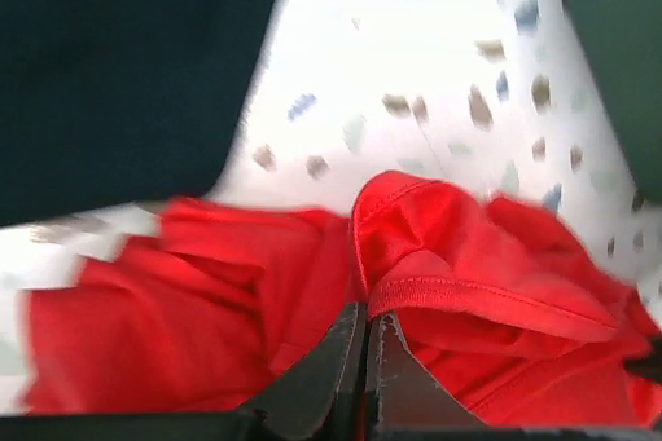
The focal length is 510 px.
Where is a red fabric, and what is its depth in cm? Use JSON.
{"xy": [206, 308], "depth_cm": 19.6}
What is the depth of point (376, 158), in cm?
25.3
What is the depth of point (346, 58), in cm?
24.6
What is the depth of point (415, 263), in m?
0.162
